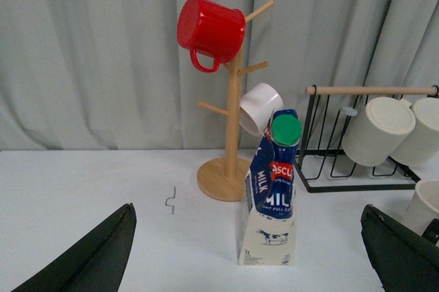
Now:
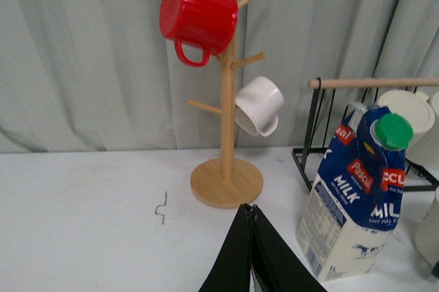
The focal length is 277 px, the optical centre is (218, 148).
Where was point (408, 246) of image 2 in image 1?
hidden
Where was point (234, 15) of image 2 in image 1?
[242, 29]
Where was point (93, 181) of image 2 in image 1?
[107, 176]
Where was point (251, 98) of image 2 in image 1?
[254, 102]
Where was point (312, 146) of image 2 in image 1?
[308, 148]
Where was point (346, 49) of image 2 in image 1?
[339, 60]
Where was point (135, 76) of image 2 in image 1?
[149, 81]
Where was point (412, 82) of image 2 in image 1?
[396, 90]
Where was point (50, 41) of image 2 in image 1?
[74, 48]
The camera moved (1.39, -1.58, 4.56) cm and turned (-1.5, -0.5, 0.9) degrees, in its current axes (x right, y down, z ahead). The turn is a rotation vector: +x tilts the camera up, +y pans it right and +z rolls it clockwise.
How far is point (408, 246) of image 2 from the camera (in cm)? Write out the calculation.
In image 1: hidden, so can't triangulate
Depth by eye ~ 37.5 cm
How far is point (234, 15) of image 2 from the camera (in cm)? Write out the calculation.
In image 1: (242, 29)
Lens distortion: small
With the camera's turn undone = (242, 29) rotated by (1.5, 0.5, -0.9) degrees = (243, 20)
Disparity in x = 243 - 234 = 9 px, too small to triangulate
Depth by eye ~ 30.1 cm
